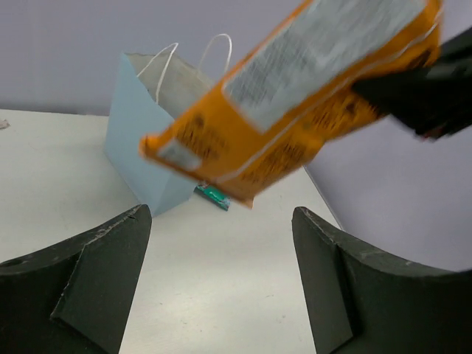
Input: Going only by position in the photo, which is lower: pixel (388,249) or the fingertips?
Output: pixel (388,249)
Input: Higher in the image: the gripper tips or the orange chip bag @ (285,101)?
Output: the orange chip bag @ (285,101)
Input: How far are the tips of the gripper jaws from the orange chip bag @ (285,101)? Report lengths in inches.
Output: 5.6 inches
